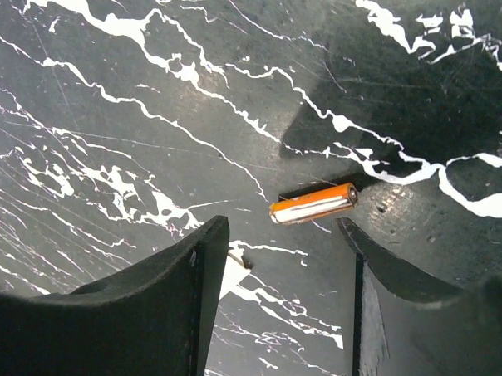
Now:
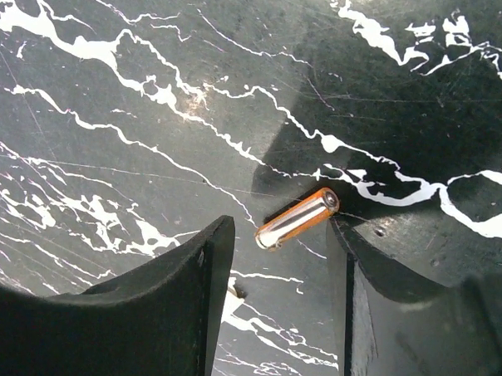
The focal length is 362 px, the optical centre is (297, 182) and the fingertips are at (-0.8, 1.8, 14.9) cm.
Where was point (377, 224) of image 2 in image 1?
[380, 201]
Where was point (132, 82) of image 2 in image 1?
[158, 59]
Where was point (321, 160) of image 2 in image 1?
[331, 139]
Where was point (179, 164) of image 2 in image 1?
[197, 139]
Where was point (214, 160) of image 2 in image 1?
[231, 136]
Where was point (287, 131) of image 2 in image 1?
[302, 110]
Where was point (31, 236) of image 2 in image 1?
[49, 204]
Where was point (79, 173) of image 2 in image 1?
[100, 144]
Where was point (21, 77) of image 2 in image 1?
[51, 50]
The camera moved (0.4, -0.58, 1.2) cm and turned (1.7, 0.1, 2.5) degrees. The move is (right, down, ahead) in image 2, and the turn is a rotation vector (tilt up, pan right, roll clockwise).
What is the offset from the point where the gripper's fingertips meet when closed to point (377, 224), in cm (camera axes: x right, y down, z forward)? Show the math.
Same point in image 1: (380, 201)
Lens distortion: small
Without the rotation = (380, 201) rotated by (-1.7, -0.1, -2.5) degrees = (380, 208)
Parallax in y = 208 - 224 = -16 px
Pixels from centre = 208 - 182 = 26 px
Depth = (focal length · move down - pixels from centre · move ahead) / parallax = (362 · (-0.58) - 26 · 1.2) / (-16) = (-209.96 - 31.2) / (-16) = -241.16 / (-16) = 15.1 cm
Right of the camera = (x - centre x) · depth / focal length = (377 - 297) · 15.1 / 362 = 3.3 cm
Down from the camera = (y - centre y) · depth / focal length = (224 - 182) · 15.1 / 362 = 1.8 cm
Offset = (right, down, depth) - fingertips = (3.3, 1.8, 15.1) - (-0.8, 1.8, 14.9) = (4.1, 0.0, 0.2) cm
Is that point where the fingertips would close? maybe
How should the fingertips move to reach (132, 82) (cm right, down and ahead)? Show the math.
Same point in image 1: (158, 59)
Lens distortion: small
Without the rotation = (158, 59) rotated by (-1.7, -0.1, -2.5) degrees = (154, 77)
Parallax in x = 154 - 132 = 22 px
Pixels from centre = 154 - 297 = -143 px
Depth = (focal length · move right - pixels from centre · move ahead) / parallax = (362 · 0.4 - (-143) · 1.2) / 22 = (144.8 - (-171.6)) / 22 = 316.4 / 22 = 14.4 cm
Right of the camera = (x - centre x) · depth / focal length = (132 - 297) · 14.4 / 362 = -6.6 cm
Down from the camera = (y - centre y) · depth / focal length = (82 - 182) · 14.4 / 362 = -4.0 cm
Offset = (right, down, depth) - fingertips = (-6.6, -4.0, 14.4) - (-0.8, 1.8, 14.9) = (-5.8, -5.8, -0.5) cm
Is that point where the fingertips would close? no
